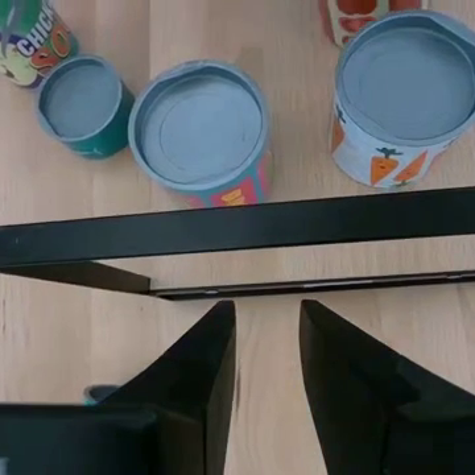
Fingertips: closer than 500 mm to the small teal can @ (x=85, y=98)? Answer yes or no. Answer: yes
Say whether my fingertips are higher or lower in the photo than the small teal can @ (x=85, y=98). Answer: lower
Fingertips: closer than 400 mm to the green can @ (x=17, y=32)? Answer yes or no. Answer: yes
